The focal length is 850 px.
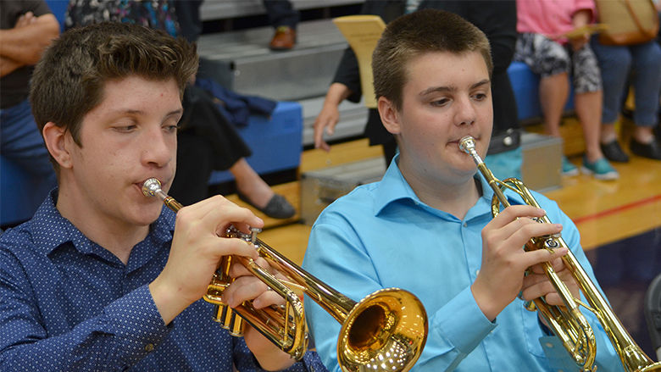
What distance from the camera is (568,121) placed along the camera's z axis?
250 inches

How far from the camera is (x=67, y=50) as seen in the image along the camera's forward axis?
170 cm

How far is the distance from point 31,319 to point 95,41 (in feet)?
1.83

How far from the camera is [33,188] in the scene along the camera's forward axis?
3938 mm

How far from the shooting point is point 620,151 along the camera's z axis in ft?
20.1

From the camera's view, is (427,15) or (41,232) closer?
(41,232)

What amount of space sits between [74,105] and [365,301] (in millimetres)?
684

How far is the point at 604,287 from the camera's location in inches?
157

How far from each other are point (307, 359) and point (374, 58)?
79 cm

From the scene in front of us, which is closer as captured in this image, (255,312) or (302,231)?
(255,312)

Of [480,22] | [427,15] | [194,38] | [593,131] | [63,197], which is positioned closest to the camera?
[63,197]

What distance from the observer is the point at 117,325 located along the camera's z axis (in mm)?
1472

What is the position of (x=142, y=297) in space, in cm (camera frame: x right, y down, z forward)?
(-33, 20, 149)

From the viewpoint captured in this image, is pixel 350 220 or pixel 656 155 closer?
pixel 350 220

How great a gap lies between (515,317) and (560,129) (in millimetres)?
4557

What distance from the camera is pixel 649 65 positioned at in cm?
615

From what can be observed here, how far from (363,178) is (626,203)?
5.62 feet

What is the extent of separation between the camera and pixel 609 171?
5789mm

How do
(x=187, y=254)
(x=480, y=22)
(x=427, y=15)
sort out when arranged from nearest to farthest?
(x=187, y=254), (x=427, y=15), (x=480, y=22)

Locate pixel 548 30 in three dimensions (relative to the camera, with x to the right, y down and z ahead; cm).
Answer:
(152, -108, 588)

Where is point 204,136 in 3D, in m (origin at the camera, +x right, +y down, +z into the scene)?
(-0.63, -0.25, 4.25)

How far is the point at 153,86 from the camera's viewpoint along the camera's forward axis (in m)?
1.66

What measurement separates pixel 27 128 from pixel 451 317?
2.62 m
